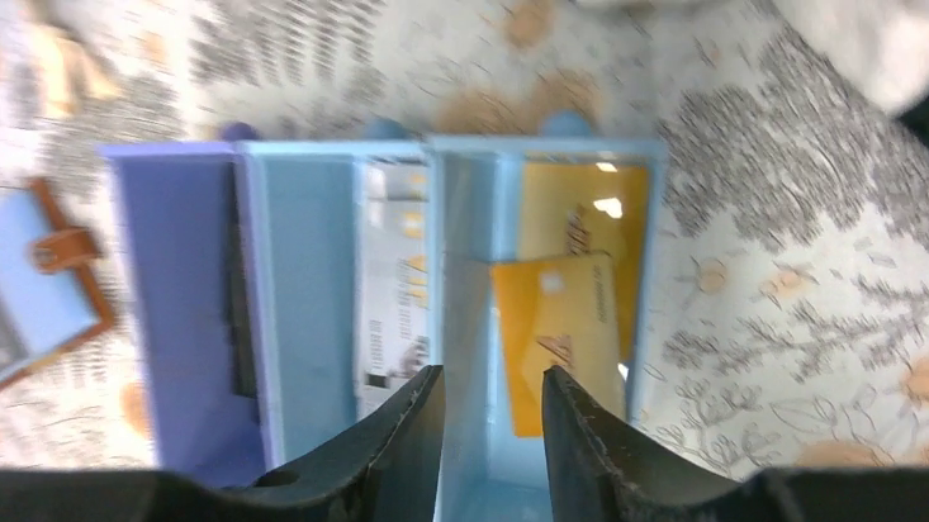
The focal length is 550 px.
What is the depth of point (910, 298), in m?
0.213
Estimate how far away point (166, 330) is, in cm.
26.1
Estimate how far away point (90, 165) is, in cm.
32.9
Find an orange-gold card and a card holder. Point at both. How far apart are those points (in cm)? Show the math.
Orange-gold card: at (554, 292), depth: about 25.2 cm
Card holder: at (32, 309), depth: about 35.6 cm
Offset across the image: about 33.2 cm
Depth offset = 35.6 - 25.2 = 10.4 cm
Straight-line distance = sqrt(offset across the image^2 + depth offset^2) = sqrt(33.2^2 + 10.4^2) = 34.8 cm
